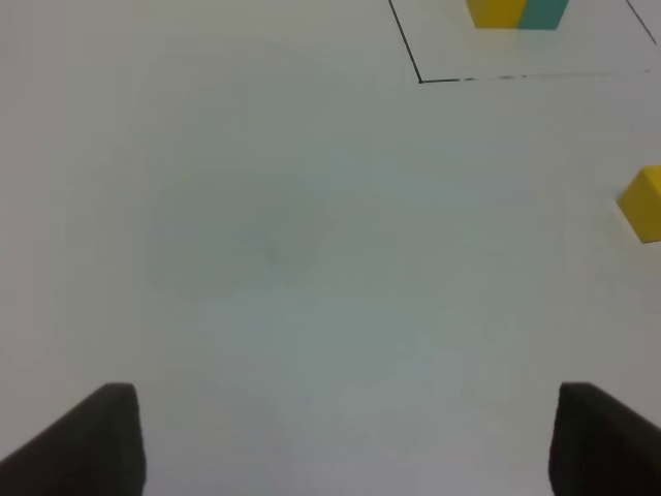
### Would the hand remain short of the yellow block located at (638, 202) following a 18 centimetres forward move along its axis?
yes

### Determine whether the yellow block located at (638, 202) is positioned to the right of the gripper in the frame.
yes

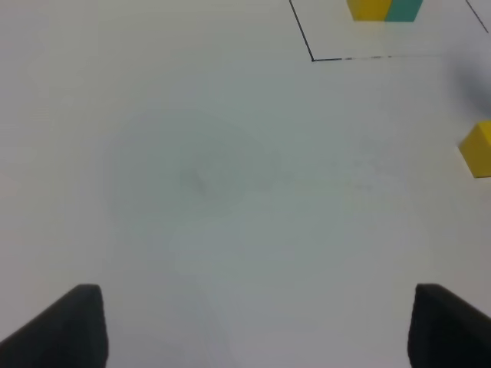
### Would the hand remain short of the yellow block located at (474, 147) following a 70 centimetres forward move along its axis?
no

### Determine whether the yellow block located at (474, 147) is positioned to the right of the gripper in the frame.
yes

